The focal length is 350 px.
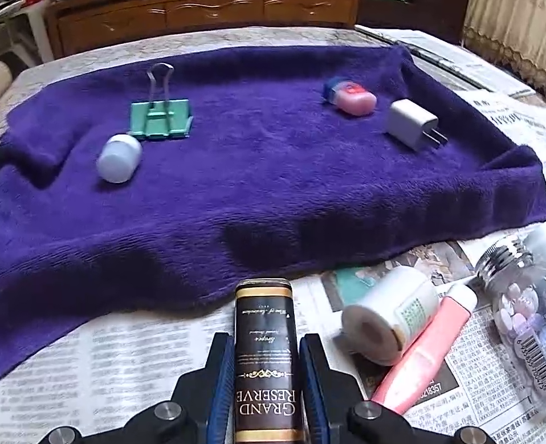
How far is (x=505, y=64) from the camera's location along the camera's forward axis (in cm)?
202.3

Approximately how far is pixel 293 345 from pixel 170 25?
6.686ft

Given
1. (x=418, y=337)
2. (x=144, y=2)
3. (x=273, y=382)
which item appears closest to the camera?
(x=273, y=382)

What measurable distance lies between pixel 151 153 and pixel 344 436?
19.9 cm

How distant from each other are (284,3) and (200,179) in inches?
80.02

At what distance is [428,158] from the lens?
0.23m

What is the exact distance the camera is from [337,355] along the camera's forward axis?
0.13 m

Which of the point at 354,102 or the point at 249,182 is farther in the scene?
the point at 354,102

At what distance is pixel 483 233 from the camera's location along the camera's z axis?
183 millimetres

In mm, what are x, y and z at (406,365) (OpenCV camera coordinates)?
(51, 53, 118)

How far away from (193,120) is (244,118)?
0.04 m

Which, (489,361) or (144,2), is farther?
(144,2)

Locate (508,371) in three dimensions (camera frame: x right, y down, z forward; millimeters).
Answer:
(111, 66, 125)

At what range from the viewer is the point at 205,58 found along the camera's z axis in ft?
0.91

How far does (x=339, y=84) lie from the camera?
264 mm

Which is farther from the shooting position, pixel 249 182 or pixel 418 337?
pixel 249 182

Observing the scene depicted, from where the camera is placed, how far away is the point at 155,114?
225mm

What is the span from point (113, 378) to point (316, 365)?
3.19 inches

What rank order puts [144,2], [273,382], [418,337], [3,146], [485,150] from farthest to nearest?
[144,2]
[485,150]
[3,146]
[418,337]
[273,382]

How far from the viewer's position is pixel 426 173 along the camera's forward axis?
21.8cm

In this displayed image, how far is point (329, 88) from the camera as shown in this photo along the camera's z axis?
0.864 ft

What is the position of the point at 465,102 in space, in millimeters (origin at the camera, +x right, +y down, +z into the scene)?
(156, -100, 244)

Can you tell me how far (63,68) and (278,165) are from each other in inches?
14.67
